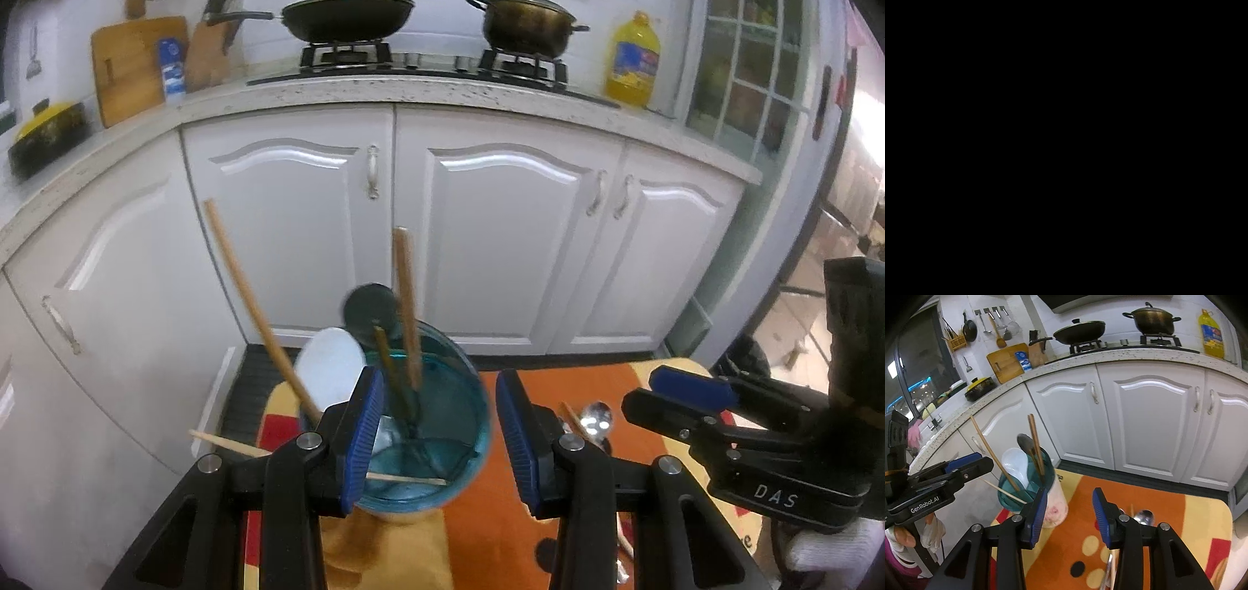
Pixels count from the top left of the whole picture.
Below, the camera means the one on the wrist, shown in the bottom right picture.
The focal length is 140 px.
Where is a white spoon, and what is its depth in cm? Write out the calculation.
Pixel: (1016, 467)
Edges: (1010, 475), (1027, 456)
Span in pixels = √((1027 − 1010)² + (475 − 456)²) = 25 px
Physical span ≈ 4.9 cm
Distance = focal length × physical span ÷ span in pixels = 140 × 4.9 ÷ 25 = 27.4 cm
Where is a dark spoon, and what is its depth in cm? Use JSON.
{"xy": [1025, 442], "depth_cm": 24.8}
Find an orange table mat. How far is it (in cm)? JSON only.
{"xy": [1077, 533], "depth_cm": 25.0}
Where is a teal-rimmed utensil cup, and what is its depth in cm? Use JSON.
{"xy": [1030, 490], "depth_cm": 26.0}
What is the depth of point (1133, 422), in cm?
57.2
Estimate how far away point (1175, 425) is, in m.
0.45
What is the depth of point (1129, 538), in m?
0.06
